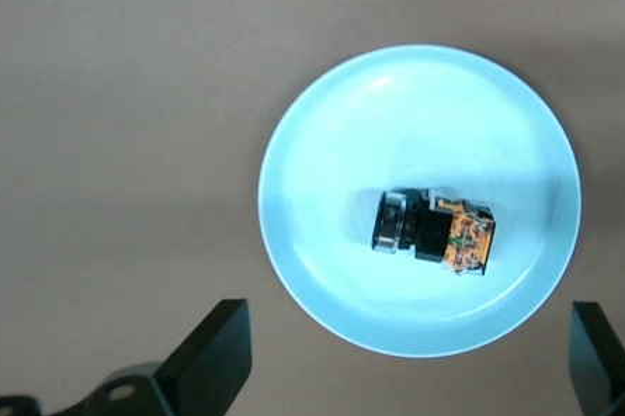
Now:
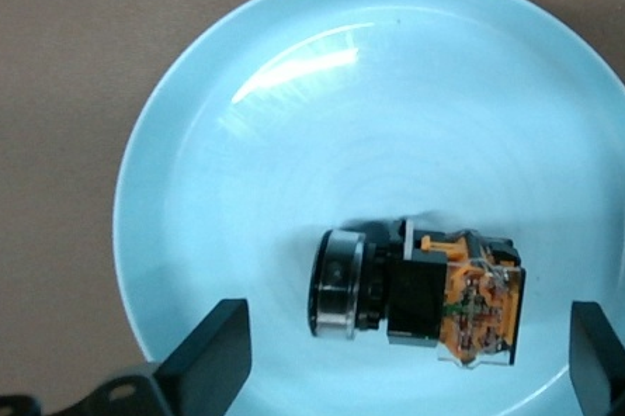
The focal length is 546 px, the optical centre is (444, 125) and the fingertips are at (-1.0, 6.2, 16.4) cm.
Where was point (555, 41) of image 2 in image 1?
[516, 90]
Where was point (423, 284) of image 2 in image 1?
[438, 226]
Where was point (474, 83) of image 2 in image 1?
[470, 111]
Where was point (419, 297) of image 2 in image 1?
[435, 233]
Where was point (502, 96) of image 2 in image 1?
[486, 119]
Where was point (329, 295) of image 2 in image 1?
[386, 226]
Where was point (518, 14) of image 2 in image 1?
[496, 74]
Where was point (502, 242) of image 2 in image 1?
[483, 207]
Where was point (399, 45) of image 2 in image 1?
[426, 88]
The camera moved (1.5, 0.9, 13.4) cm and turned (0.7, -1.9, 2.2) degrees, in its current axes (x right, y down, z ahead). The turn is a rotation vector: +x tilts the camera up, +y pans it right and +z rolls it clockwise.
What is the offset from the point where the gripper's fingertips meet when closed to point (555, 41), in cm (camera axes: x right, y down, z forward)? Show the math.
In image 1: (516, 90)
Lens distortion: small
Corrected for the turn = (516, 90) rotated by (-0.7, 1.9, -2.2) degrees = (533, 93)
Parallax in y = 93 - 41 = 52 px
Pixels from centre = 93 - 125 = -32 px
Depth = (focal length · move down - pixels from centre · move ahead) / parallax = (546 · 0.9 - (-32) · 13.4) / 52 = (491.4 - (-428.8)) / 52 = 920.2 / 52 = 17.7 cm
Right of the camera = (x - centre x) · depth / focal length = (555 - 444) · 17.7 / 546 = 3.6 cm
Down from the camera = (y - centre y) · depth / focal length = (41 - 125) · 17.7 / 546 = -2.7 cm
Offset = (right, down, depth) - fingertips = (3.6, -2.7, 17.7) - (-1.0, 6.2, 16.4) = (4.6, -8.9, 1.3) cm
Between the fingers? no
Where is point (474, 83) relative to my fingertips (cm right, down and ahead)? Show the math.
In image 1: (470, 111)
Lens distortion: small
Corrected for the turn = (470, 111) rotated by (-0.7, 1.9, -2.2) degrees = (488, 116)
Parallax in y = 116 - 83 = 33 px
Pixels from centre = 116 - 125 = -9 px
Depth = (focal length · move down - pixels from centre · move ahead) / parallax = (546 · 0.9 - (-9) · 13.4) / 33 = (491.4 - (-120.6)) / 33 = 612 / 33 = 18.5 cm
Right of the camera = (x - centre x) · depth / focal length = (474 - 444) · 18.5 / 546 = 1.0 cm
Down from the camera = (y - centre y) · depth / focal length = (83 - 125) · 18.5 / 546 = -1.4 cm
Offset = (right, down, depth) - fingertips = (1.0, -1.4, 18.5) - (-1.0, 6.2, 16.4) = (2.0, -7.6, 2.1) cm
Between the fingers? no
